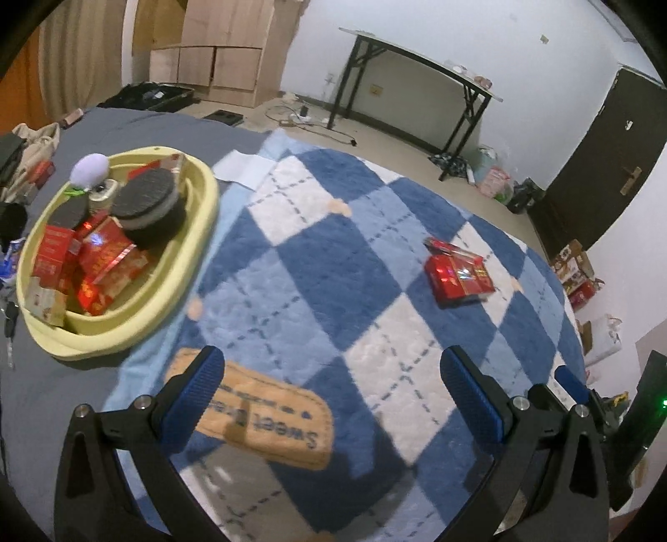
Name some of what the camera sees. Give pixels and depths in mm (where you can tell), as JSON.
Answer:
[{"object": "black round container", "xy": [150, 206], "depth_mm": 170}, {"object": "red box", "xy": [458, 275], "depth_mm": 271}, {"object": "tan label", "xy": [267, 421], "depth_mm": 174}, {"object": "white ball", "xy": [90, 169]}, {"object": "grey bed sheet", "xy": [137, 125], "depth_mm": 321}, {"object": "yellow basin", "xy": [196, 233], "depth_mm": 213}]

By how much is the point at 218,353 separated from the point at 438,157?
211.3 cm

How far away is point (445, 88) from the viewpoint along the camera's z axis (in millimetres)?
1427

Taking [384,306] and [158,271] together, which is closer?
[158,271]

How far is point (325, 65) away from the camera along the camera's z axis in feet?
4.866

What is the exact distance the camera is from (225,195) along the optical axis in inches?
11.17

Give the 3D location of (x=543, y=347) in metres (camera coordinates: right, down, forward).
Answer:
(0.316, 0.109, 0.272)

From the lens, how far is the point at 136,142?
0.982ft

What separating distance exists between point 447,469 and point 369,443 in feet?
0.295

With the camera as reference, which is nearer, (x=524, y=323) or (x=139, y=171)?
(x=139, y=171)

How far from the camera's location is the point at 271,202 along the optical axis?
29.3 centimetres

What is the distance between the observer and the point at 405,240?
0.312m

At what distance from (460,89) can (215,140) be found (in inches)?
78.36

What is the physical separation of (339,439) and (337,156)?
1.250 ft

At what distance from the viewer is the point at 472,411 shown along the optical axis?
70 mm

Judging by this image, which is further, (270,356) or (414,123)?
(414,123)

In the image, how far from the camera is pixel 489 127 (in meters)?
1.554

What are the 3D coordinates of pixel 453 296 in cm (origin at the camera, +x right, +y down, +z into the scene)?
(13.4, 2.4, 25.7)
